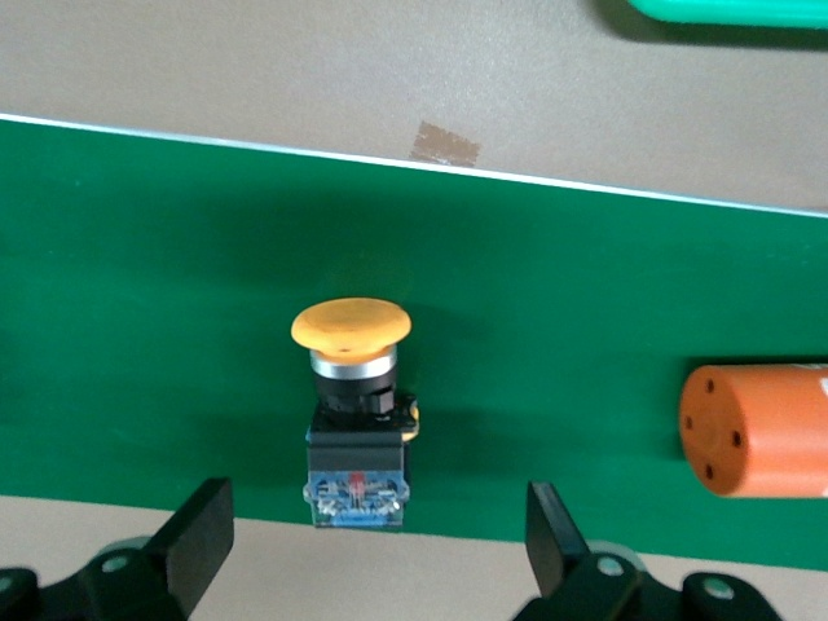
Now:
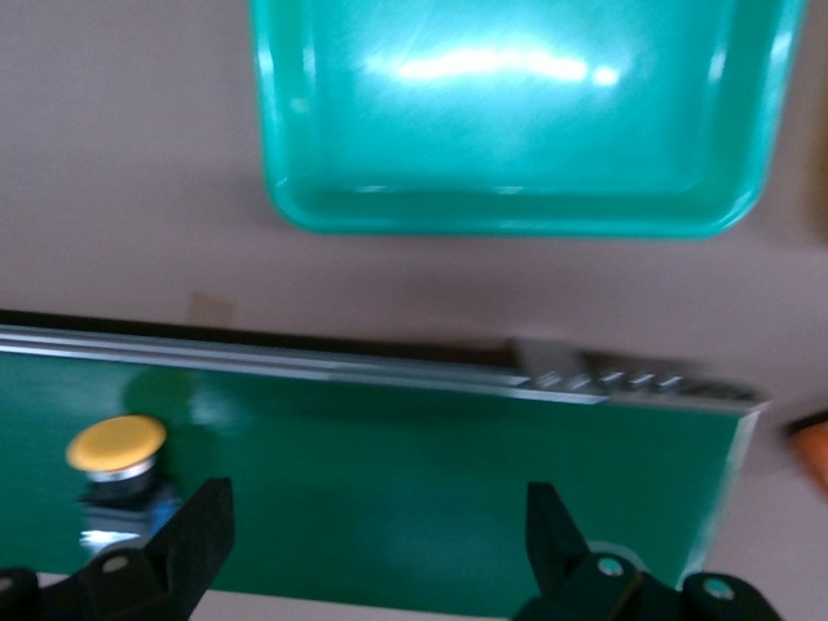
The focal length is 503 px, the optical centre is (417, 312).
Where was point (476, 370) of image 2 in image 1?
out of view
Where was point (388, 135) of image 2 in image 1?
out of view
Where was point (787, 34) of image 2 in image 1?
out of view
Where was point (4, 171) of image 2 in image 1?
out of view
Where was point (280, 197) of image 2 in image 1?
out of view
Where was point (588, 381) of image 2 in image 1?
out of view
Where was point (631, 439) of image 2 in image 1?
out of view
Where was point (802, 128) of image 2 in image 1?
out of view
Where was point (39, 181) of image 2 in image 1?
out of view
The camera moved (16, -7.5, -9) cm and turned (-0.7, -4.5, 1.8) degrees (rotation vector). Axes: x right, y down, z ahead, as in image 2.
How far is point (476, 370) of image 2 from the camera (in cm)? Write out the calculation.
Same point in image 1: out of view, so can't triangulate
Depth by eye ~ 26.3 cm
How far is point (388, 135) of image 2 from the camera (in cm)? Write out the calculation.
Same point in image 1: out of view, so can't triangulate
Depth by eye ~ 27.4 cm
